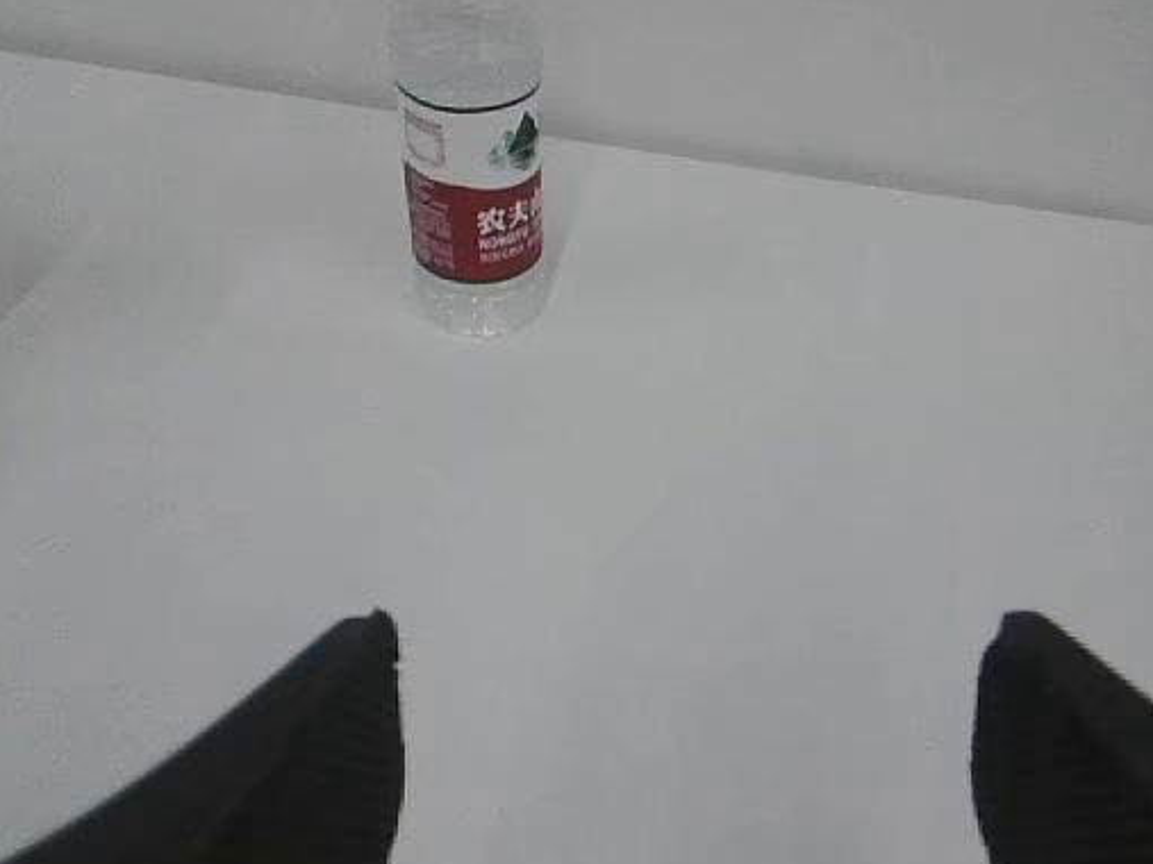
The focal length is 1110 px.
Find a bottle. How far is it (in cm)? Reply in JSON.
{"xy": [465, 35], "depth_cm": 45.2}
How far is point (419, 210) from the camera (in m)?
0.503
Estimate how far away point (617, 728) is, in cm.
39.7
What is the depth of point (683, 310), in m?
0.573
